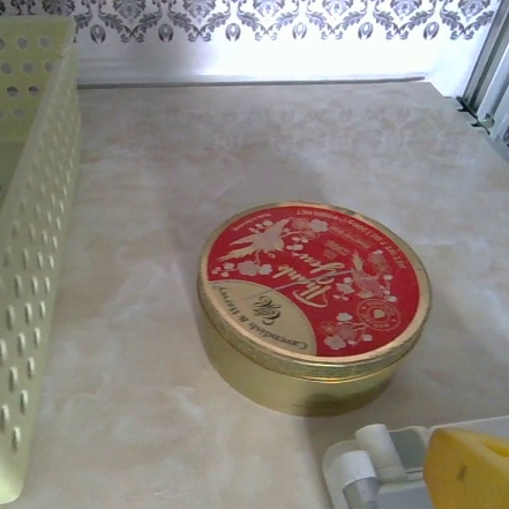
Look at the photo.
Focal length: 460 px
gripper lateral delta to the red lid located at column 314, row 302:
right 45 mm
